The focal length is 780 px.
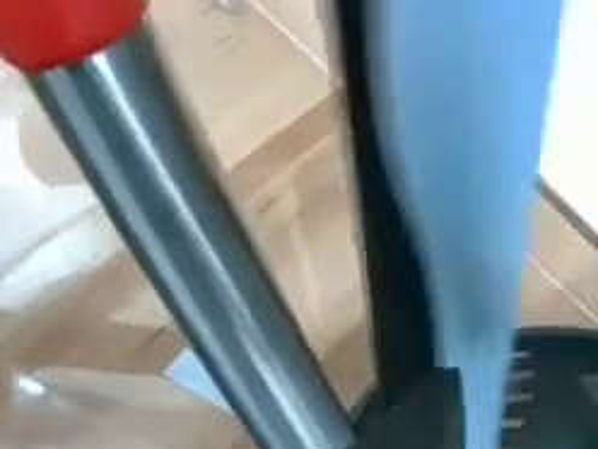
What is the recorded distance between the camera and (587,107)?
8.32 inches

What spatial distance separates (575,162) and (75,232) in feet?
0.442

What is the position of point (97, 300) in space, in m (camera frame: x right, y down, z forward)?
(-0.050, 0.020, 0.212)

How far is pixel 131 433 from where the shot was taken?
8.83 inches

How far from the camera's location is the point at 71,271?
0.209m

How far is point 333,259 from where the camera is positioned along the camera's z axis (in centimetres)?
21.2

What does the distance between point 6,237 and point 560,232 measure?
147mm

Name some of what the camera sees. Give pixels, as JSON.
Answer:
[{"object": "grey spatula", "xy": [481, 68]}]

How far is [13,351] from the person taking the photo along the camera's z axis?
214 millimetres

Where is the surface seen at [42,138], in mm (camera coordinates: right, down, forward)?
(-58, -20, 199)

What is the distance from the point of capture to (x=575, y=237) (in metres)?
0.223

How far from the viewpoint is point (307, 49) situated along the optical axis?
0.198 m

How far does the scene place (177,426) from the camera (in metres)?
0.225
